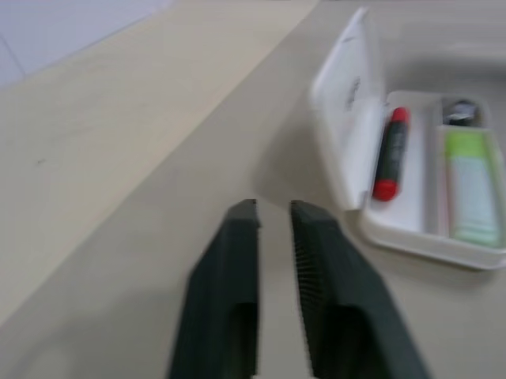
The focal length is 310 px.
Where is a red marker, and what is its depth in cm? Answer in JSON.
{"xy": [385, 189], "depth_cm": 21.4}
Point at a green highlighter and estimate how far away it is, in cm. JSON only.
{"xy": [471, 195], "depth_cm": 20.2}
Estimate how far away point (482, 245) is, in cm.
17.6
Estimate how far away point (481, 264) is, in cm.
17.2
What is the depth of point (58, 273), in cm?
20.2
